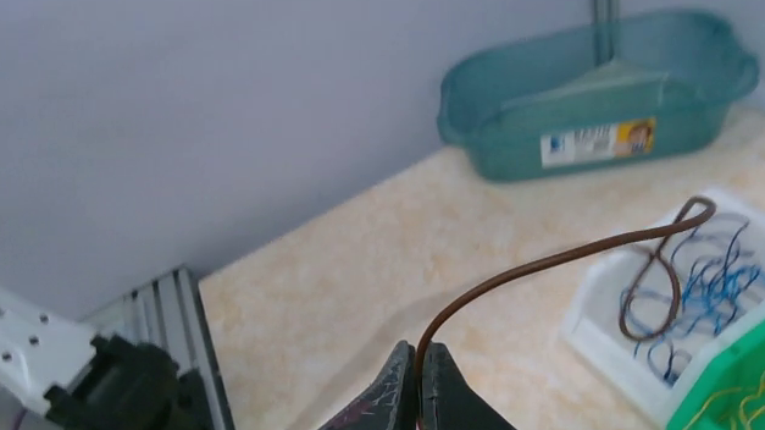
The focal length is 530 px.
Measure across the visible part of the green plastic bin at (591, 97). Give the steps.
Physical size ≈ 35.9 cm
Edges: (438, 126), (757, 66)
Size in the image = √((757 − 438)² + (126 − 66)²) = 325 px
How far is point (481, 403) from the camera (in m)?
0.098
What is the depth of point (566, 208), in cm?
61.4
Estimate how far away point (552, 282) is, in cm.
54.2
